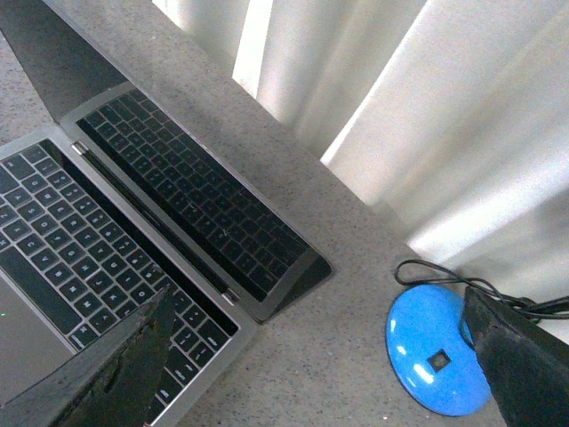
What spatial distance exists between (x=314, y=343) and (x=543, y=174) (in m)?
0.25

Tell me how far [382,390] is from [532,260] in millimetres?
215

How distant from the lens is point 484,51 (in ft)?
0.89

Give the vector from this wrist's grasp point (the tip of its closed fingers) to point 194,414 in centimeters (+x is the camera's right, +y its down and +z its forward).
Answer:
(-8.4, 14.3, 19.6)

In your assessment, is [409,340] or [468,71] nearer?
[468,71]

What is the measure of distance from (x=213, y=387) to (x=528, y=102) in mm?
371

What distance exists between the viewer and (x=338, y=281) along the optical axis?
0.40 metres

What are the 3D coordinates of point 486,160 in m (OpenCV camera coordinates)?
(0.207, -0.059, 0.360)

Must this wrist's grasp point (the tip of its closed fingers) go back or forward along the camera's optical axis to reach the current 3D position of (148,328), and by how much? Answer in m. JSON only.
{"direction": "back", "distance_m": 0.021}

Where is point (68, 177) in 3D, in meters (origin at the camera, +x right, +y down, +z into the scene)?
(-0.216, -0.040, 0.350)

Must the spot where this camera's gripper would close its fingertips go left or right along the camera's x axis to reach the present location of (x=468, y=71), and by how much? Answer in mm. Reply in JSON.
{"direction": "right", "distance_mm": 143}

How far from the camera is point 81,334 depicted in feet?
0.95

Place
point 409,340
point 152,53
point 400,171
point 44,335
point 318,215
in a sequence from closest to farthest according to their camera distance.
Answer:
point 44,335 → point 409,340 → point 400,171 → point 318,215 → point 152,53

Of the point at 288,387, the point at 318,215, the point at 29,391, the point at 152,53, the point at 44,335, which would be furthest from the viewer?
the point at 152,53

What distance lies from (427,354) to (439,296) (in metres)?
0.07

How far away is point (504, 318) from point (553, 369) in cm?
1.6

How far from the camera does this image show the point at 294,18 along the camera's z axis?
0.37 metres

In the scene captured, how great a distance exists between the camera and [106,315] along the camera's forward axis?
0.990 ft

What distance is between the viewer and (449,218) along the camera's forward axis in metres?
0.39

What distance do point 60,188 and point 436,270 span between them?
0.43m

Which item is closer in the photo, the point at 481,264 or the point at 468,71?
the point at 468,71

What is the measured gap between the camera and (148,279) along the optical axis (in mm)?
326

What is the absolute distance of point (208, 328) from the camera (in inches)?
12.68

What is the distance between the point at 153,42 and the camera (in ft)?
1.59

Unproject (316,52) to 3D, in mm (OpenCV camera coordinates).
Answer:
(36, -191, 409)

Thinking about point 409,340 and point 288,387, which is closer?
point 288,387

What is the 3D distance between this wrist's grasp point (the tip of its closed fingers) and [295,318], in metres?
0.27
